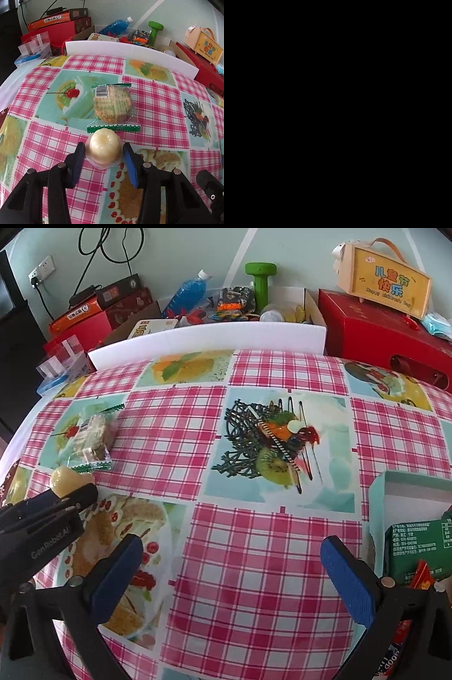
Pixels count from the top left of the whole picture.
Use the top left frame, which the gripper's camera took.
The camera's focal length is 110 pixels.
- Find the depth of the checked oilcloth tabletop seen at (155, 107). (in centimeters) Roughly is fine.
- 16 centimeters from the camera.
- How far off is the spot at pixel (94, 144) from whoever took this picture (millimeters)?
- I'd estimate 90 millimeters.
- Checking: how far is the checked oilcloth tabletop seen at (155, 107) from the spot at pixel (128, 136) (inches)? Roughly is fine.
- roughly 3 inches
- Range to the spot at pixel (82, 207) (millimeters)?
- Around 78 millimeters.
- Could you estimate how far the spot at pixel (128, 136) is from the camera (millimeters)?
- It's 134 millimeters away.
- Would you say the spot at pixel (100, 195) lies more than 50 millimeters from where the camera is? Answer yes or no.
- yes
